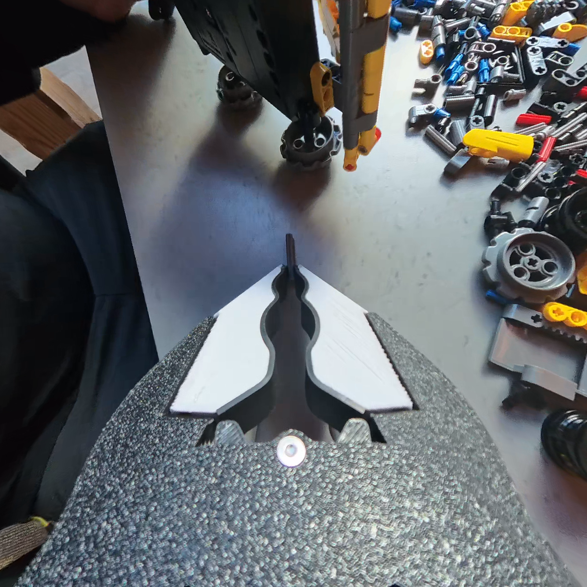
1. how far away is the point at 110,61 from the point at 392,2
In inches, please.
About 9.6 inches.
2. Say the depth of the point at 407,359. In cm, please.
It's roughly 7.8 centimetres from the lens.
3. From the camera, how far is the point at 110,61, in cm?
Looks like 22.4 centimetres.
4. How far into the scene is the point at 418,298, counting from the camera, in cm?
Roughly 14.0 centimetres.
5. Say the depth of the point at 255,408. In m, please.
That's 0.069 metres.
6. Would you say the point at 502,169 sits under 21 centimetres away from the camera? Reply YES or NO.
YES
